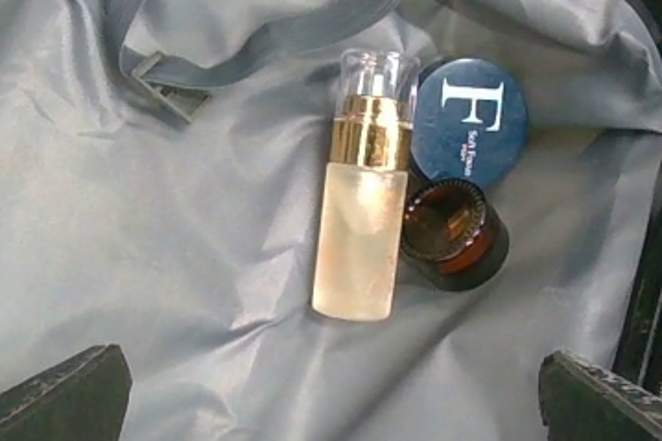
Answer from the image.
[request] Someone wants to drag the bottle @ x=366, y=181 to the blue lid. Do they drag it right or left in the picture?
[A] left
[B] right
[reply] B
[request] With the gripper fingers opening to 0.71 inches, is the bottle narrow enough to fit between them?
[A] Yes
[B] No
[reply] B
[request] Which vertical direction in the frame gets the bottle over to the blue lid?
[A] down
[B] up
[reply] B
